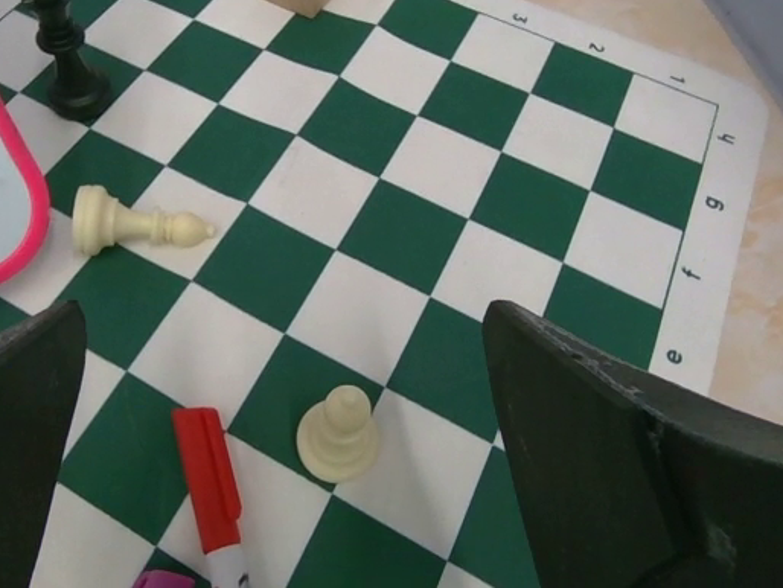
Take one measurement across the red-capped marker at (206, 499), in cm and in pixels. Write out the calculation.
Real span ≈ 1.4 cm
Edges: (190, 503), (238, 492)
Span in pixels = sqrt((238 - 190)^2 + (503 - 492)^2) = 49 px
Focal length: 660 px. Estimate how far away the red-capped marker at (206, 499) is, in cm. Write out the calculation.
Distance from the camera = focal length * real span / span in pixels = 660 * 1.4 / 49 = 18.9 cm
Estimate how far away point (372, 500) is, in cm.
19.3
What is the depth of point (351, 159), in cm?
25.9
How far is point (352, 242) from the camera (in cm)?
24.0
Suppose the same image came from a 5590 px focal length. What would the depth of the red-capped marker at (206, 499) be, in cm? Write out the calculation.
Distance from the camera = focal length * real span / span in pixels = 5590 * 1.4 / 49 = 159.7 cm
